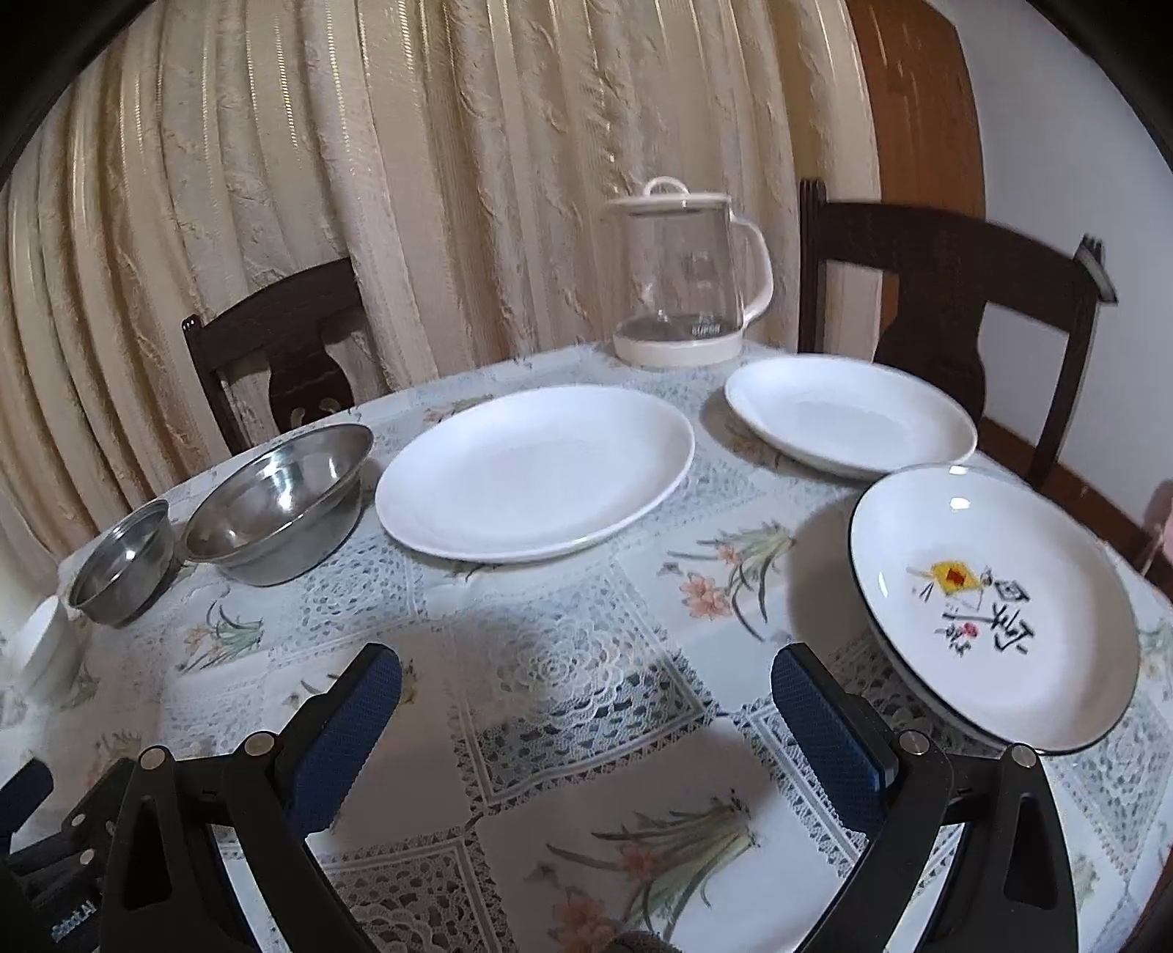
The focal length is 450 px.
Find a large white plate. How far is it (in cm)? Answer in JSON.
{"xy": [534, 469], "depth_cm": 31.3}
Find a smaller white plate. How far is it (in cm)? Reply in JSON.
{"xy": [850, 413], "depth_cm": 32.5}
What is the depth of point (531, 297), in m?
0.689
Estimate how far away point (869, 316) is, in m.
0.884
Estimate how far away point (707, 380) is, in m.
0.405
